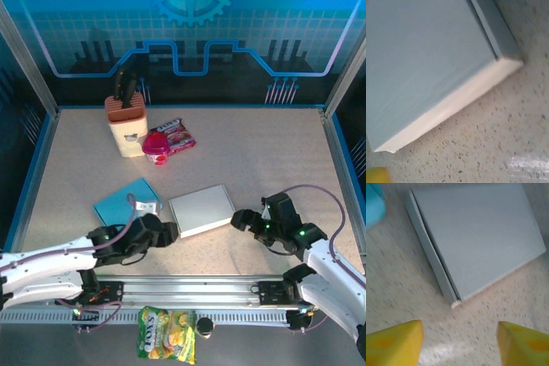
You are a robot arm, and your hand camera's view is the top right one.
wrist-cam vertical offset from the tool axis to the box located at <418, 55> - 2.6 centimeters up.
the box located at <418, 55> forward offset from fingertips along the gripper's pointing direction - 9.7 centimeters.
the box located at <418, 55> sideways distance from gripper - 4.9 centimeters left.
